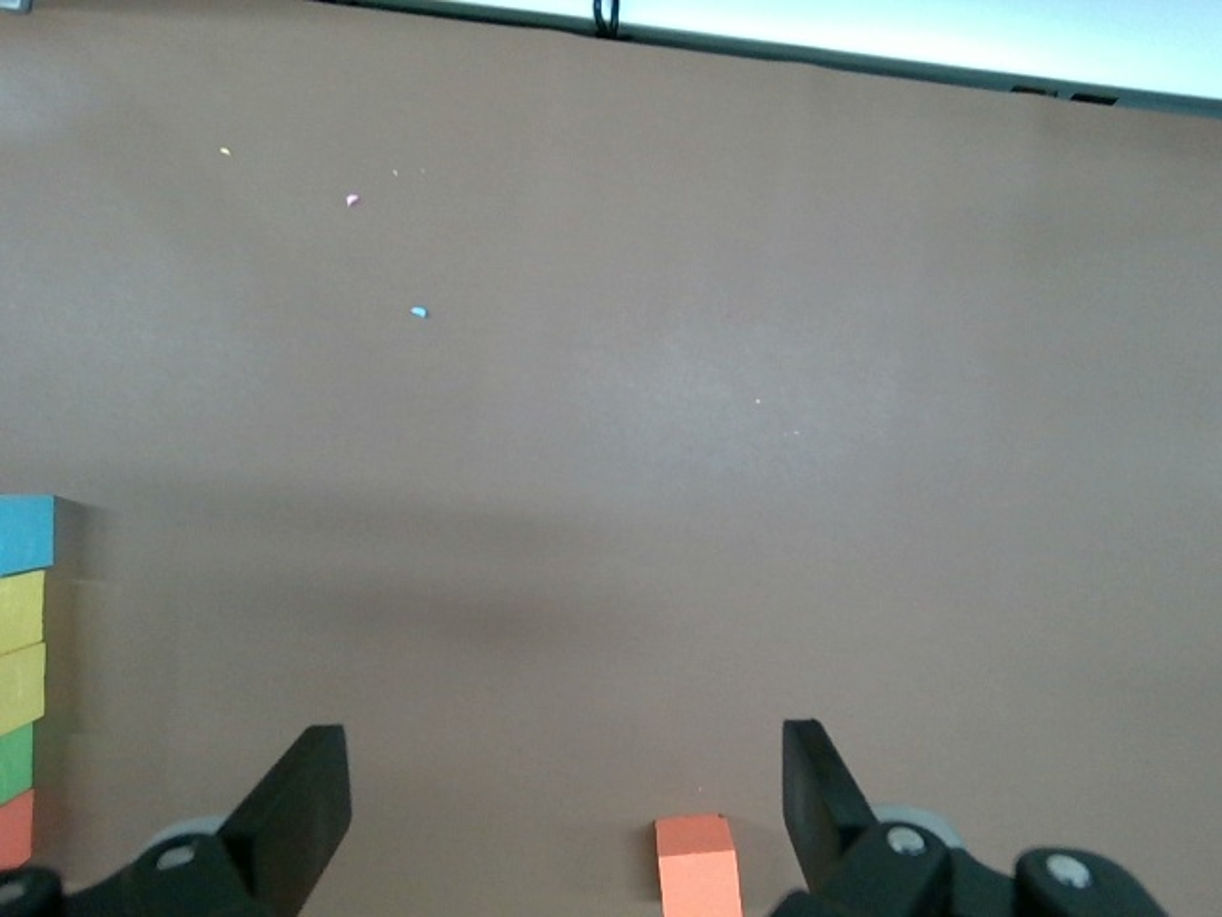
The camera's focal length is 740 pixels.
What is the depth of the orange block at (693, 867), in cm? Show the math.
Actual size ≈ 5.9 cm
Endpoints: (659, 871), (735, 864)
Apparent size = √((735 - 659)² + (871 - 864)²) = 76 px
Depth = focal length · actual size / apparent size = 740 · 5.9 / 76 = 57.4 cm
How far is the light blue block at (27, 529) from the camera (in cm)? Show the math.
Actual size ≈ 6.0 cm
Endpoints: (27, 495), (27, 570)
Apparent size = 570 - 495 = 75 px
Depth = focal length · actual size / apparent size = 740 · 6.0 / 75 = 59.2 cm
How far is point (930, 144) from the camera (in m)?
0.606
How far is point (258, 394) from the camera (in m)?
0.608
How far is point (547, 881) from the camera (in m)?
0.621
